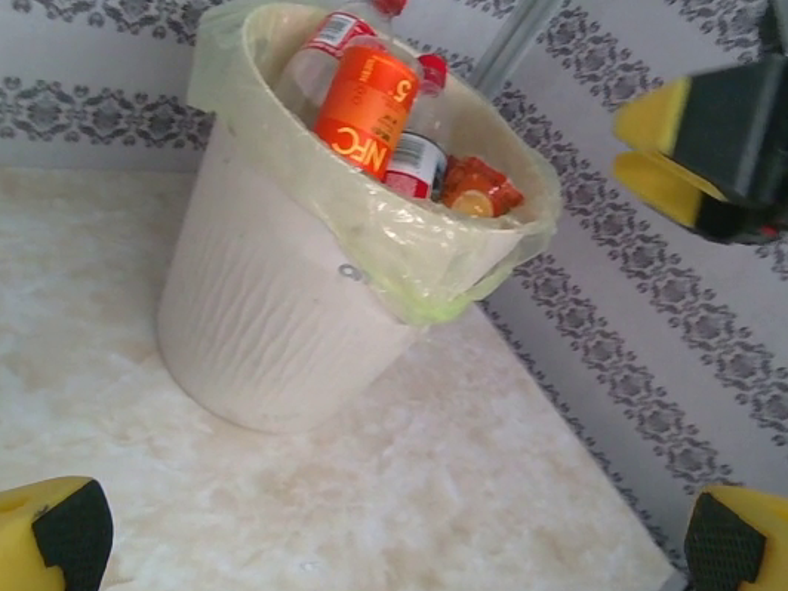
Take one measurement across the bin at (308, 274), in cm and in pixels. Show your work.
Actual span ≈ 26.7 cm
Edge pixels: (188, 204), (534, 253)
Apparent span = √((534 − 188)² + (253 − 204)²) = 349 px
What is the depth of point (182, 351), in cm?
50.2
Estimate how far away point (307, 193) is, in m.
0.352
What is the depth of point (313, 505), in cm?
51.9
